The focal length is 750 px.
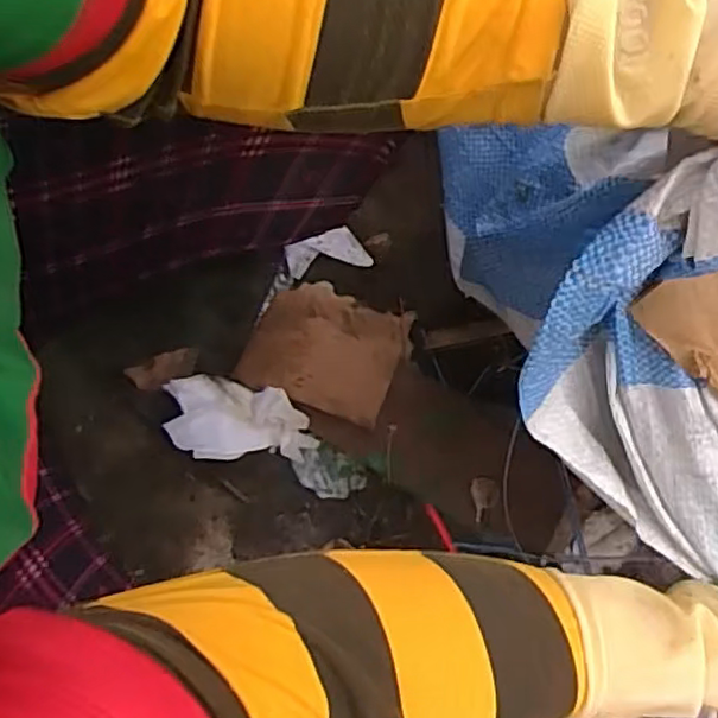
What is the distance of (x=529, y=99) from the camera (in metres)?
0.316

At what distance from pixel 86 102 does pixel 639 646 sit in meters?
0.380

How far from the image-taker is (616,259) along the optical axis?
349 millimetres

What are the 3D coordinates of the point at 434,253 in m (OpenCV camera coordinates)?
(0.078, -0.109, 0.773)

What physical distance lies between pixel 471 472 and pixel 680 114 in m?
0.470

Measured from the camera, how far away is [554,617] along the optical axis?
395 mm

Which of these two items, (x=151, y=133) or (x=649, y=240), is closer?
(x=649, y=240)

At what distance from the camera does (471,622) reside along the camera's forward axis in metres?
0.380

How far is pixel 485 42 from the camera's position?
296mm

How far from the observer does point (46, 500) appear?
1.399 ft

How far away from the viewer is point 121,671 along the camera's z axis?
0.951 ft

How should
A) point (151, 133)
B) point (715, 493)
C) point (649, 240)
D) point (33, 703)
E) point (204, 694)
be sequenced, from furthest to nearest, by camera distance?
point (715, 493) > point (151, 133) > point (649, 240) > point (204, 694) > point (33, 703)

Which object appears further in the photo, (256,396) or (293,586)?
(256,396)

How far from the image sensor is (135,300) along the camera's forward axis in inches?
29.27

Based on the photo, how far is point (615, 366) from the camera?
1.514 ft

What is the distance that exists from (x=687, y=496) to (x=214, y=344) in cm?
46.8

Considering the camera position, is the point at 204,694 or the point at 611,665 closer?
the point at 204,694

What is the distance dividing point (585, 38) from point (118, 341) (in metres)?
0.563

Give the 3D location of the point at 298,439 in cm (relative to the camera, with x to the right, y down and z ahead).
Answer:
(-5.9, 7.9, 73.4)

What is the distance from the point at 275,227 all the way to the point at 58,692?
0.837 ft

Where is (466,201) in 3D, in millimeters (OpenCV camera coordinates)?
(91, -133, 632)

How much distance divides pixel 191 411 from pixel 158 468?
8.2 cm

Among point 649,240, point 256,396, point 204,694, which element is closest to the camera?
point 204,694
